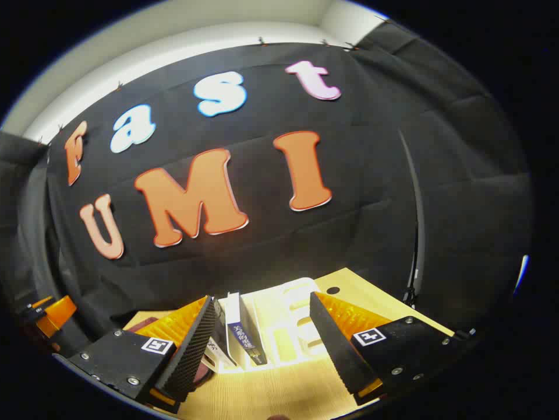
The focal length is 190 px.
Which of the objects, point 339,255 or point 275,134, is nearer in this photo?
point 275,134

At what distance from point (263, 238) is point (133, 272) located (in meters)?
0.582

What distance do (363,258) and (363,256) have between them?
0.011 meters

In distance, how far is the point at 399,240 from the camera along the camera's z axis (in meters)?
0.779

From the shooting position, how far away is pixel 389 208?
29.05 inches

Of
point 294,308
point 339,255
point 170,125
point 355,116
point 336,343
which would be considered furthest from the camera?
point 339,255

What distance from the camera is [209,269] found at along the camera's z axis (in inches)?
25.45

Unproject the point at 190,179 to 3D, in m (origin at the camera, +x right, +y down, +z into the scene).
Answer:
(-0.287, -0.114, 0.555)

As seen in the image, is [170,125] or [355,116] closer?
[170,125]

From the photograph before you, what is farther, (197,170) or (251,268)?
(251,268)

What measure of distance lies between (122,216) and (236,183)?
467 mm

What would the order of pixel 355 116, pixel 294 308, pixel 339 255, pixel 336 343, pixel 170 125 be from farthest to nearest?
pixel 339 255, pixel 355 116, pixel 170 125, pixel 294 308, pixel 336 343

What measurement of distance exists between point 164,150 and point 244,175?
0.304m

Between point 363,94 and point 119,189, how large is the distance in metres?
1.107

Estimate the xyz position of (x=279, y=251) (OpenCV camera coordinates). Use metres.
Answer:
(0.001, 0.175, 0.690)

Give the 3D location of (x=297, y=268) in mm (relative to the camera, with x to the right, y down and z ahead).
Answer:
(83, 275, 753)

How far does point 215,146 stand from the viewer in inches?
22.02

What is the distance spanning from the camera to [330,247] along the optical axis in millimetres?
759

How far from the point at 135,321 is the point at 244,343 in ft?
2.310

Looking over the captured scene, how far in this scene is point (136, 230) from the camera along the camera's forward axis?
545 mm

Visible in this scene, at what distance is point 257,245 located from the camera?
2.172 ft

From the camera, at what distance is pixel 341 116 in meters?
0.628

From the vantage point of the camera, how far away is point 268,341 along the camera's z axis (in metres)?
0.453
